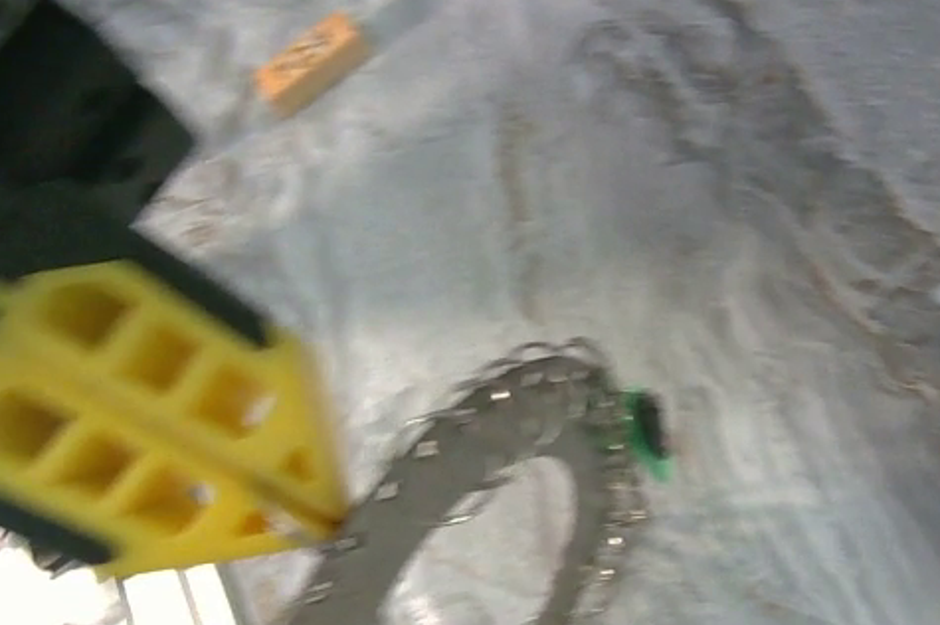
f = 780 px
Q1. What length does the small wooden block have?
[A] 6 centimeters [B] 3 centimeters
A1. [A]

